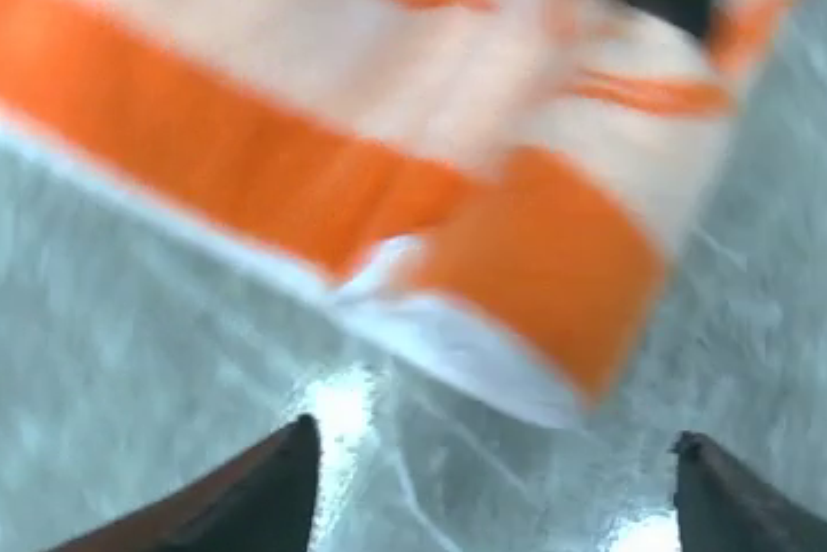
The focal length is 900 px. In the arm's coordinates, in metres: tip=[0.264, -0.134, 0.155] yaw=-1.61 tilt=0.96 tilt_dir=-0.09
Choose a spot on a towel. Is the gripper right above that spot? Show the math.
Towel: pixel (356, 79)
Spot straight below the gripper: (480, 431)
Offset right in the image ≈ -0.042 m
Offset up in the image ≈ 0.113 m
Image right, in the arm's axes = (cos(yaw), sin(yaw)) = (cos(-1.61), sin(-1.61)) = (-0.039, -0.999)
Image up, in the arm's axes = (-sin(yaw), cos(yaw)) = (0.999, -0.039)
Move = offset right · image right + offset up · image up = -0.042 · (-0.039, -0.999) + 0.113 · (0.999, -0.039) = (0.115, 0.038) m
New position = tip + move = (0.264, -0.134) + (0.115, 0.038) = (0.379, -0.096) m
Length of the move = √(0.115² + 0.038²) = 0.121 m
Lined up (within 0.02 m)? 0.121 ≥ 0.02, so no
